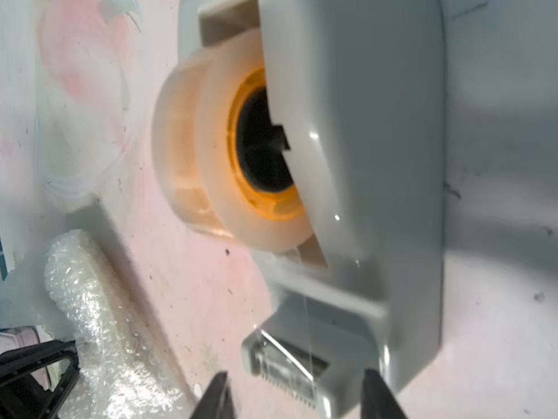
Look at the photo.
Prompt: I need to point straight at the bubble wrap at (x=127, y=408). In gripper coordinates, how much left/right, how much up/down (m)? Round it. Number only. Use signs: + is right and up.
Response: [-0.11, -0.17]

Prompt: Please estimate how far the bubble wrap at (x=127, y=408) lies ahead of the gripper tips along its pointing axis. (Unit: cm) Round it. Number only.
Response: 10

